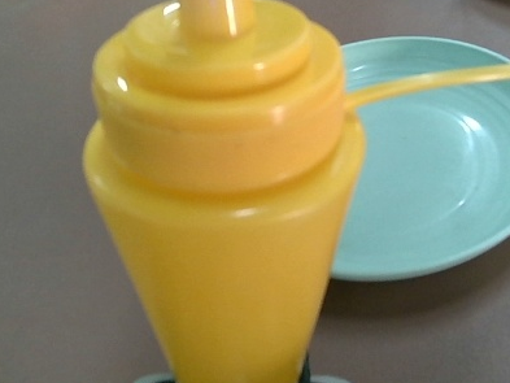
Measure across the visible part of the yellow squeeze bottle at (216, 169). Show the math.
Actual size ~ 4.0 cm
Edge pixels: (90, 134), (347, 207)
Size in the image = sqrt((347 - 90)**2 + (207 - 134)**2) = 267 px
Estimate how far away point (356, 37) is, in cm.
42.0
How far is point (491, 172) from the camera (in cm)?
27.4
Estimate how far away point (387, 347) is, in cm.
22.8
